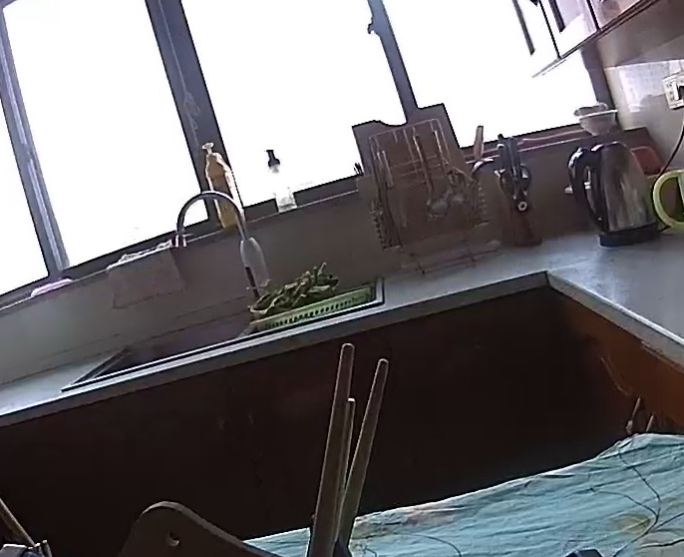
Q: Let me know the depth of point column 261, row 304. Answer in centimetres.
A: roughly 137.2 centimetres
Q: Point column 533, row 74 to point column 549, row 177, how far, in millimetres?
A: roughly 326 millimetres
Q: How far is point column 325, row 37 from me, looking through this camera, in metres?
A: roughly 1.741 metres
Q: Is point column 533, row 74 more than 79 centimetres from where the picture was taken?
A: yep
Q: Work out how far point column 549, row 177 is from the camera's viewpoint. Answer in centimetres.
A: roughly 152.2 centimetres
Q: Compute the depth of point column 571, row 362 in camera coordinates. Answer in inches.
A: roughly 42.2 inches
